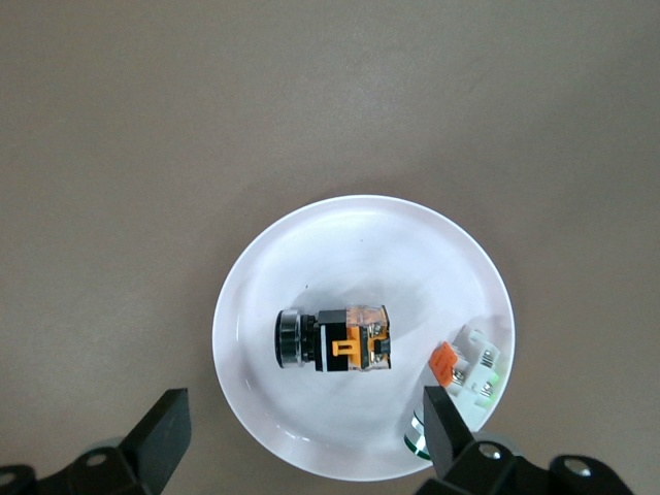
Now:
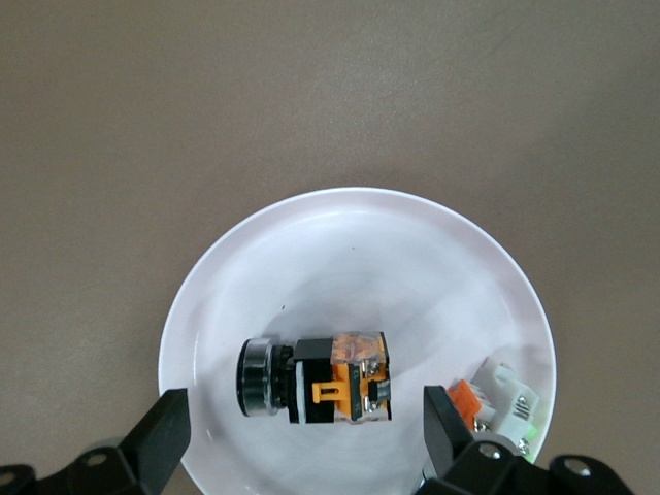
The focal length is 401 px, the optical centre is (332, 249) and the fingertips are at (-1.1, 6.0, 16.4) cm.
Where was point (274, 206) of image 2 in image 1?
[302, 209]
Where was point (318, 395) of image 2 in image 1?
[336, 350]
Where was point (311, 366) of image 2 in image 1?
[331, 329]
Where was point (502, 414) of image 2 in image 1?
[473, 364]
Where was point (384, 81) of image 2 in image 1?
[385, 111]
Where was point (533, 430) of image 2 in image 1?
[496, 376]
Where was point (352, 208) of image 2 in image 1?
[360, 210]
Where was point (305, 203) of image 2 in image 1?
[324, 207]
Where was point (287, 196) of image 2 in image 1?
[310, 201]
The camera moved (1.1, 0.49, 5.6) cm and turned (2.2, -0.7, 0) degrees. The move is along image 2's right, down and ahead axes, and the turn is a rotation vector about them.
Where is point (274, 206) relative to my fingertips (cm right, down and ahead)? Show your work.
Same point in image 1: (302, 209)
Lens distortion: small
Without the rotation = (302, 209) rotated by (-2.2, 0.7, 0) degrees = (307, 225)
Parallax in x = 307 − 274 = 33 px
Pixels from centre = 307 − 332 = -25 px
Depth = (focal length × move right − pixels from centre × move ahead) / parallax = (401 × 1.1 − (-25) × 5.6) / 33 = (441.1 − (-140)) / 33 = 581.1 / 33 = 17.6 cm
Right of the camera = (x − centre x) × depth / focal length = (274 − 332) × 17.6 / 401 = -2.5 cm
Down from the camera = (y − centre y) × depth / focal length = (206 − 249) × 17.6 / 401 = -1.9 cm
From the fingertips = (right, down, depth) − fingertips = (-2.5, -1.9, 17.6) − (-1.1, 6.0, 16.4) = (-1.4, -7.9, 1.2) cm
Between the fingers? no
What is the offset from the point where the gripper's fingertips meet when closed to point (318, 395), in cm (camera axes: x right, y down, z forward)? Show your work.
Same point in image 1: (336, 350)
Lens distortion: small
Without the rotation = (336, 350) rotated by (-2.2, 0.7, 0) degrees = (341, 367)
Parallax in y = 367 − 395 = -28 px
Pixels from centre = 367 − 249 = 118 px
Depth = (focal length × move down − pixels from centre × move ahead) / parallax = (401 × 0.49 − 118 × 5.6) / (-28) = (196.49 − 660.8) / (-28) = -464.31 / (-28) = 16.6 cm
Right of the camera = (x − centre x) × depth / focal length = (318 − 332) × 16.6 / 401 = -0.6 cm
Down from the camera = (y − centre y) × depth / focal length = (395 − 249) × 16.6 / 401 = 6.0 cm
From the fingertips = (right, down, depth) − fingertips = (-0.6, 6.0, 16.6) − (-1.1, 6.0, 16.4) = (0.5, 0.0, 0.2) cm
Between the fingers? yes
